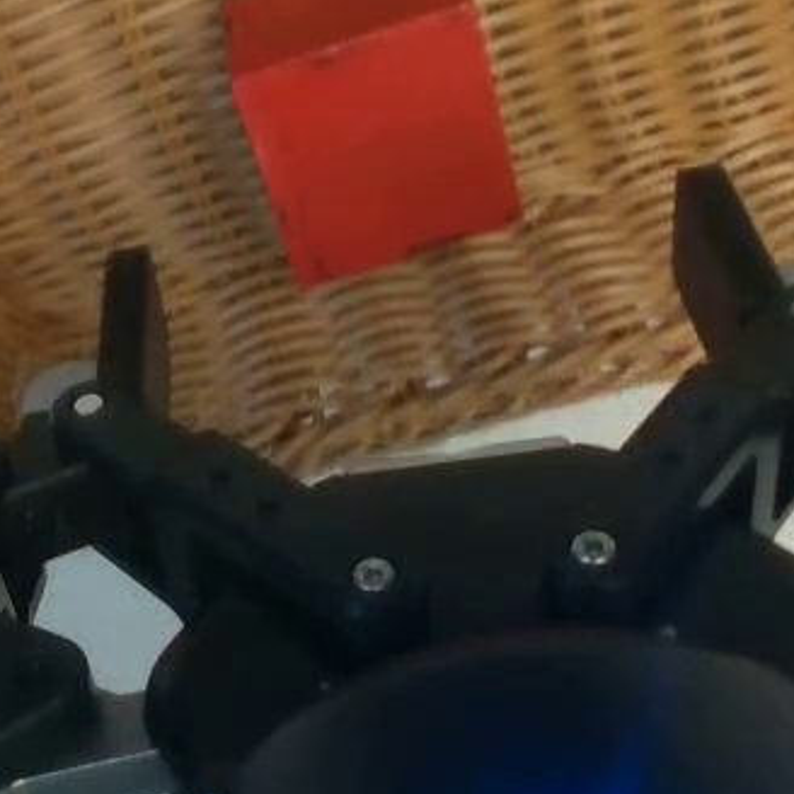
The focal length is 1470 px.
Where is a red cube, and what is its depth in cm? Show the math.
Location: (364, 90)
Opposite edges: (252, 145), (490, 71)
Span in pixels = √((490 − 252)² + (145 − 71)²) = 249 px
Physical span ≈ 5.0 cm
Depth = focal length × physical span ÷ span in pixels = 1470 × 5.0 ÷ 249 = 29.5 cm
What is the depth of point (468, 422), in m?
0.35
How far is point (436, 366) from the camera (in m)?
0.37
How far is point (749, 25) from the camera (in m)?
0.34
